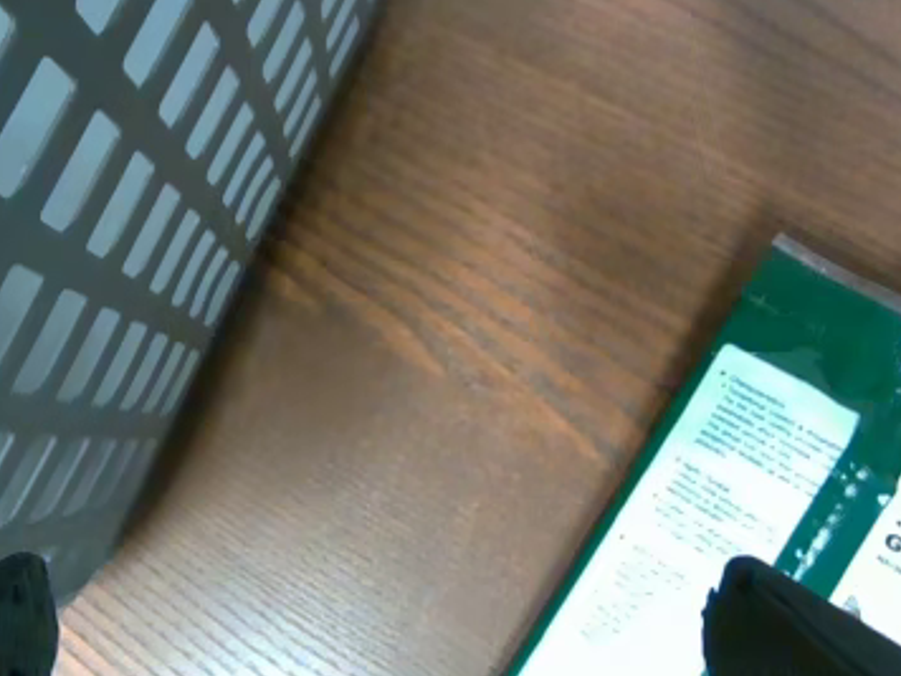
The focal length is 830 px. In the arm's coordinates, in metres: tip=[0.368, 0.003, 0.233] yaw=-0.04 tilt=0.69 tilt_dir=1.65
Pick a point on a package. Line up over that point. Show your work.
Package: pixel (869, 454)
Spot straight below the gripper: (428, 535)
Offset right in the image ~ 0.152 m
Offset up in the image ~ 0.030 m
Image right, in the arm's axes = (cos(yaw), sin(yaw)) = (cos(-0.04), sin(-0.04)) = (0.999, -0.040)
Image up, in the arm's axes = (-sin(yaw), cos(yaw)) = (0.040, 0.999)
Move = offset right * image right + offset up * image up = 0.152 * (0.999, -0.040) + 0.030 * (0.040, 0.999) = (0.153, 0.024) m
Goal = tip + move = (0.368, 0.003) + (0.153, 0.024) = (0.521, 0.027) m
Distance to move = sqrt(0.153**2 + 0.024**2) = 0.155 m
Lined up to begin with (within 0.02 m)? 0.155 >= 0.02, so no
